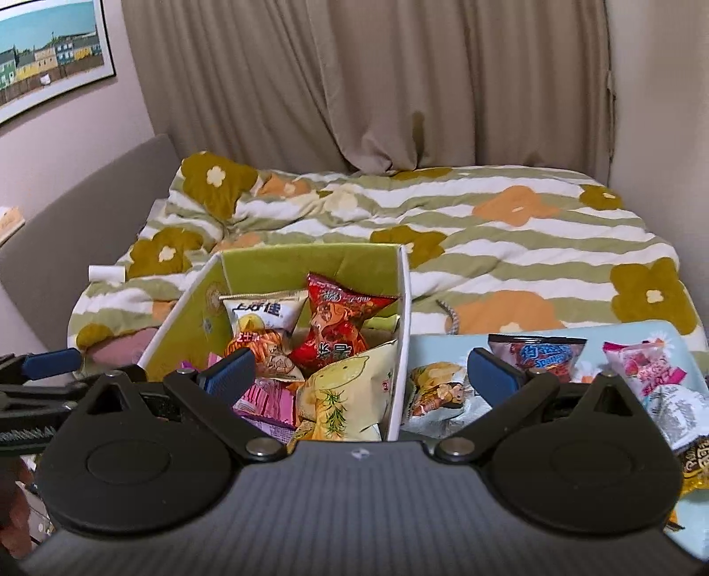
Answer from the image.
[request] 80 cm: is the point at (x=582, y=116) farther than that from the camera?
[reply] yes
[request] how far the red bag at (x=341, y=323) from the point at (x=89, y=278)
Not visible? Then just say "can't see it".
[reply] ~91.2 cm
[request] At which pixel can you see a dark blue-labelled bag, and how far away, in centimetres? Not visible? Then just say "can't see it".
[reply] (x=538, y=354), 28.7 cm
[request] Locate a light blue mat with one point. Not visible? Then just say "can't see it".
[reply] (x=434, y=349)
[request] Find a white bag. Give the pixel, then the depth in centimetres. Not visible? Then just say "can't see it".
[reply] (x=262, y=312), 37.2 cm
